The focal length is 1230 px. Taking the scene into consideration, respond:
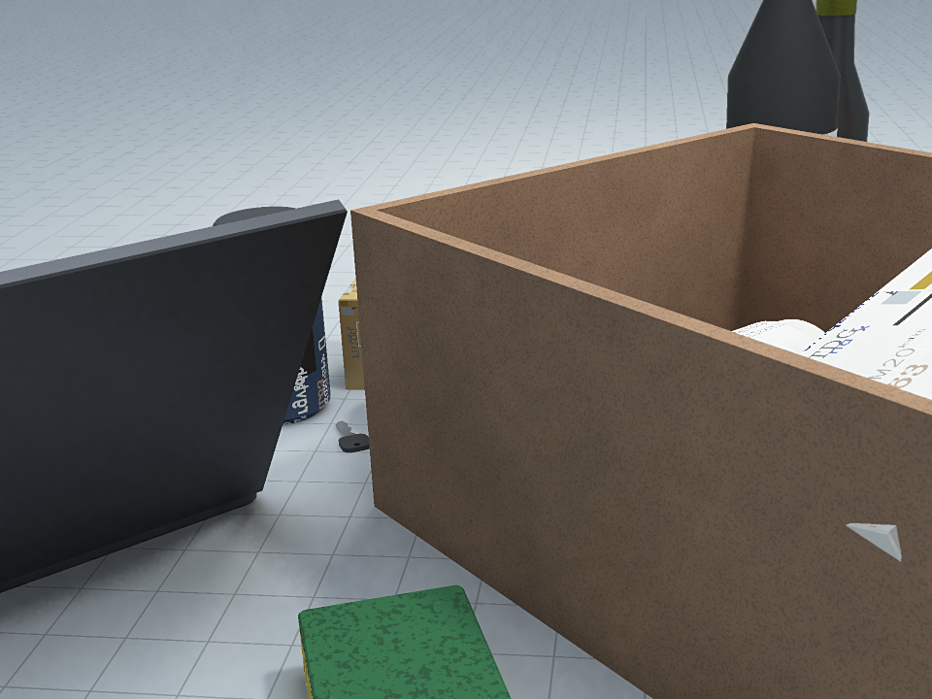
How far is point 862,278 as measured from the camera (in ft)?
2.40

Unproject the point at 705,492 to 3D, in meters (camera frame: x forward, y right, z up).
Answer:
(0.457, 0.089, -0.053)

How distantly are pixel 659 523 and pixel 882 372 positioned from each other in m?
0.11

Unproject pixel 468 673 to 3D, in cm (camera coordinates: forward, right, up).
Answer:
(48.5, 0.1, -12.8)

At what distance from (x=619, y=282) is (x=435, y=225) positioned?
14.5cm

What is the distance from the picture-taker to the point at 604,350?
485 millimetres

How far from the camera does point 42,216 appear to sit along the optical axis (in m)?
1.33

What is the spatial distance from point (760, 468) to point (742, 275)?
391 millimetres

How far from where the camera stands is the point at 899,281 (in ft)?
1.85

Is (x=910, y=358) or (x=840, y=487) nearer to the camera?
(x=840, y=487)

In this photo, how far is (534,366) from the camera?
0.53m

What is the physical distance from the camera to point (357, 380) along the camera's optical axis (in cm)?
83.9

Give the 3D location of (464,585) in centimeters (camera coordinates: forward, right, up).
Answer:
(60.5, -0.1, -11.6)

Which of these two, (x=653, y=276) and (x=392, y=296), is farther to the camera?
(x=653, y=276)

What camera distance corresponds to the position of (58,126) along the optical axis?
184.1cm

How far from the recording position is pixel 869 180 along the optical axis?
0.71m

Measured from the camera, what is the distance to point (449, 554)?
24.77 inches

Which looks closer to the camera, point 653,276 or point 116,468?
point 116,468

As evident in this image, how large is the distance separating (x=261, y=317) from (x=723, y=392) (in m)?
0.23

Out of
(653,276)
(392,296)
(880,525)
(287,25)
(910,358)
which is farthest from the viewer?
(287,25)

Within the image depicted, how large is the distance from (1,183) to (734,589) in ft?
4.15

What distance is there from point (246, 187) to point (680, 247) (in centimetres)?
77.1

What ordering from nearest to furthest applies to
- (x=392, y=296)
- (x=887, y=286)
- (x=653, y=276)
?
(x=887, y=286) → (x=392, y=296) → (x=653, y=276)
